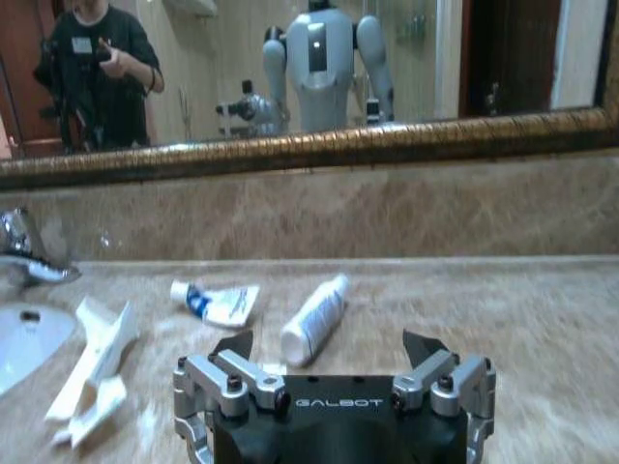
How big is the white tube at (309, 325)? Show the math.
Real size ≈ 13.8 cm
Opposite edges: (286, 359), (345, 275)
Size in the image = √((345 − 286)² + (359 − 275)²) = 103 px
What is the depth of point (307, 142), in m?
0.54
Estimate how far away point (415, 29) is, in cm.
269.5
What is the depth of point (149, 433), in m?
0.30
